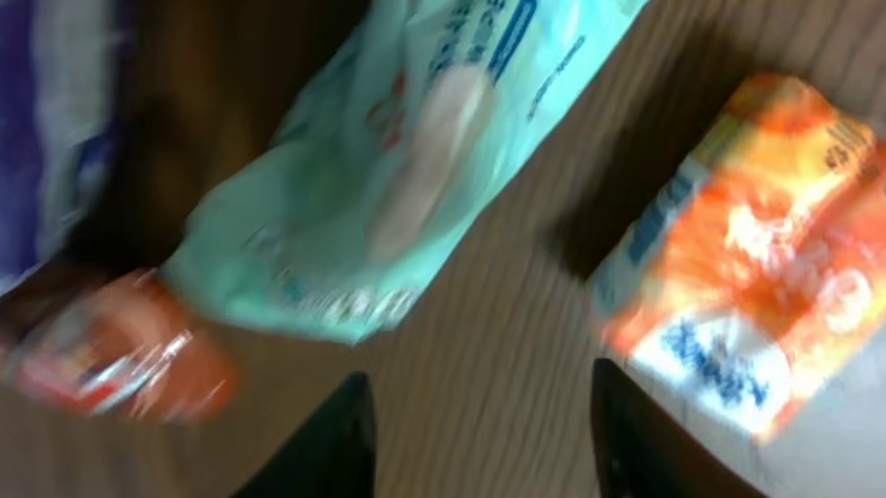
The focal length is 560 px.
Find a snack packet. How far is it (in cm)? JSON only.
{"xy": [802, 223], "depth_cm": 12.5}
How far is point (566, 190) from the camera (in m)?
0.156
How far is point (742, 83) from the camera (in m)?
0.142
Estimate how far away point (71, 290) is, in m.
0.133
